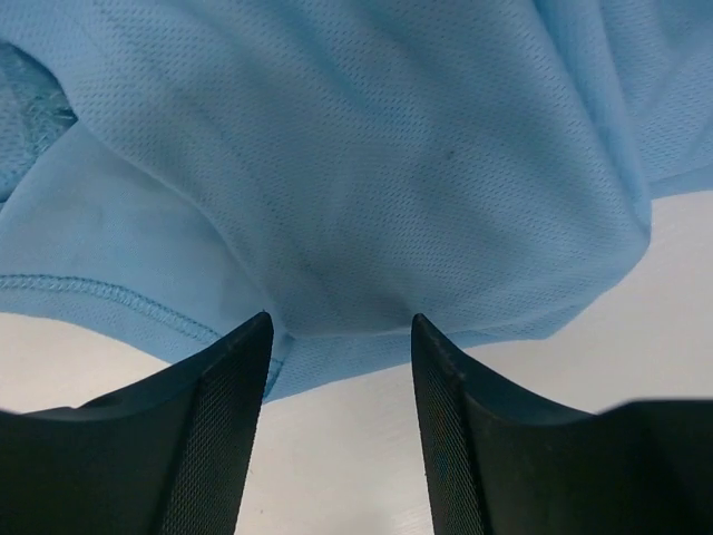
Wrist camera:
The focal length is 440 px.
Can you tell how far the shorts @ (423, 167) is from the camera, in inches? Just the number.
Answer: 5.3
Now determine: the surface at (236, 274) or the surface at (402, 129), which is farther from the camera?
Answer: surface at (236, 274)
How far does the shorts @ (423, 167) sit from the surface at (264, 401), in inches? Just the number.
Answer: 4.2
